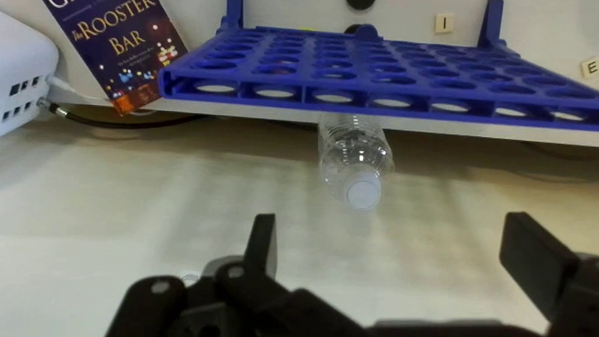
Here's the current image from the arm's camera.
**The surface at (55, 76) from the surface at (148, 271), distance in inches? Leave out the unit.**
11.0

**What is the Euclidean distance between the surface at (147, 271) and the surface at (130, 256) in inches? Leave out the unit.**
0.9

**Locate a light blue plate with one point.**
Light blue plate not found.

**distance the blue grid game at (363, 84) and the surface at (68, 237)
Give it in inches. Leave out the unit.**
10.7

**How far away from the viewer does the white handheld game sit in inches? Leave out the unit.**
No white handheld game in view.

